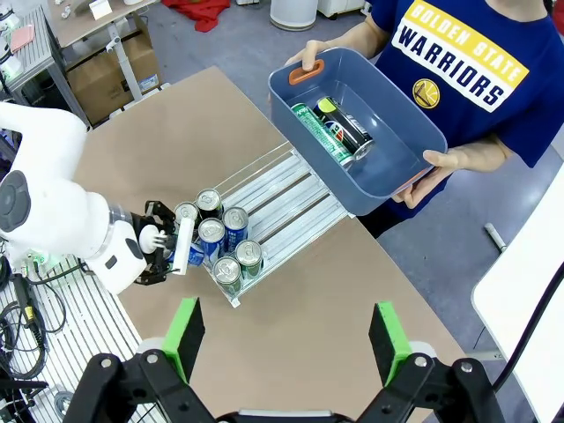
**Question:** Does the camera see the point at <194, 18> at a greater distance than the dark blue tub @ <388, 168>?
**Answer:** yes

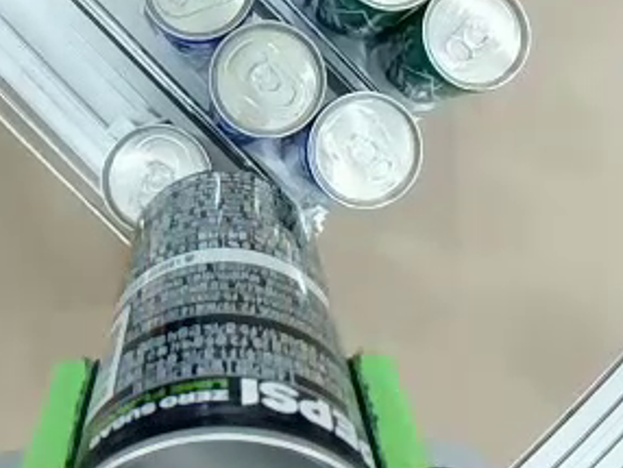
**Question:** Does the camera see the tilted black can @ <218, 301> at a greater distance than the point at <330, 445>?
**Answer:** yes

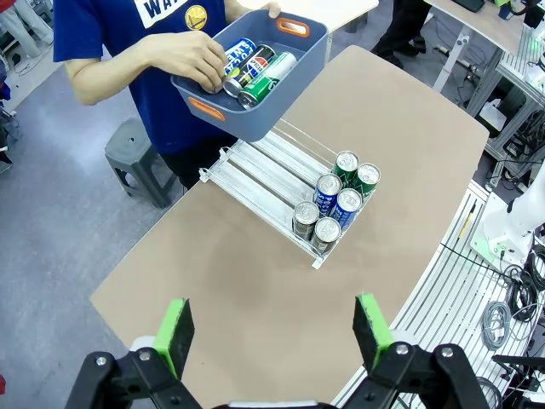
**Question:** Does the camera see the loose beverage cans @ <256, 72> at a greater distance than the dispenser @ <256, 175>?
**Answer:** no

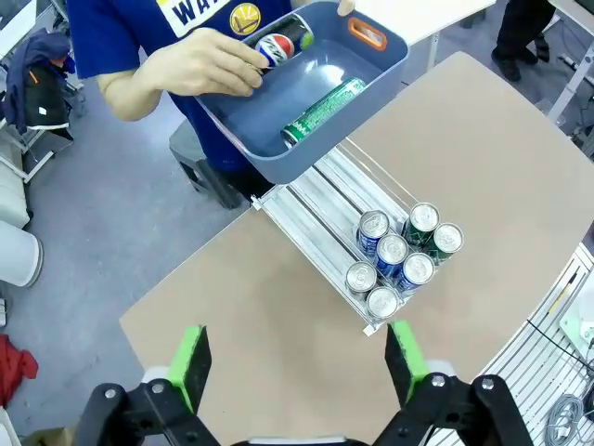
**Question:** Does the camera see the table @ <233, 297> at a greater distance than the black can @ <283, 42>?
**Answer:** yes

